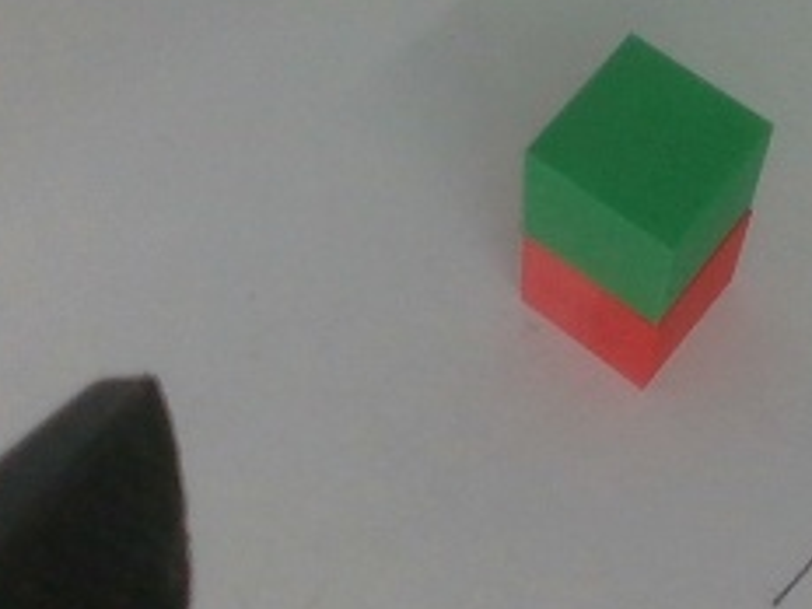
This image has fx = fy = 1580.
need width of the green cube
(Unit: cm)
Around 5.7 cm.
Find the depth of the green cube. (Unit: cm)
Around 42.8 cm.
